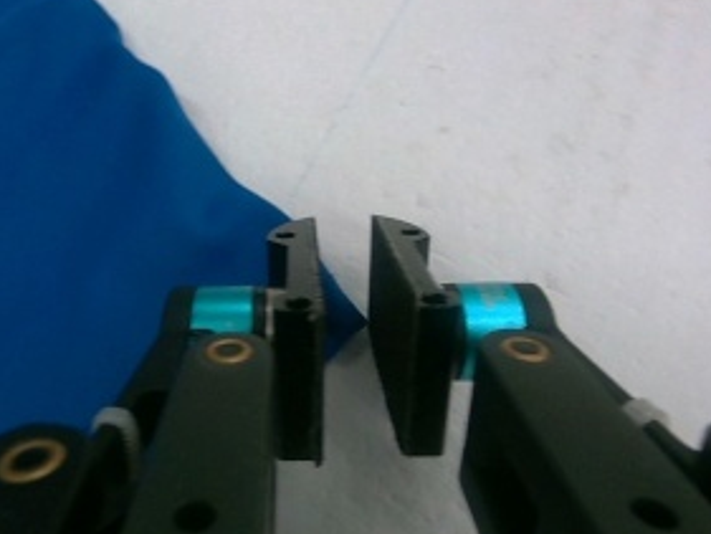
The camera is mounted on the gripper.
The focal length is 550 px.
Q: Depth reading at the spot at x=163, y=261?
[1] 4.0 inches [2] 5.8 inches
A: 1
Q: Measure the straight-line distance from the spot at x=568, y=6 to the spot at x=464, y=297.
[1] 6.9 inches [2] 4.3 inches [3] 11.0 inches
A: 2
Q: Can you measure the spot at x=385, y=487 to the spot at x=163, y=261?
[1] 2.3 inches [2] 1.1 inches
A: 1
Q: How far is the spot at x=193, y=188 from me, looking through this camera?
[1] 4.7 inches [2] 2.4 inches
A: 1
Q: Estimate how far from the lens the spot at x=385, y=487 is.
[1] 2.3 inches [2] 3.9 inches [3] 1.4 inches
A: 2
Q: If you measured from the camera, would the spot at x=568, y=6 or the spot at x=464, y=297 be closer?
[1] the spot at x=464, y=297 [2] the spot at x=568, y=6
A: 1
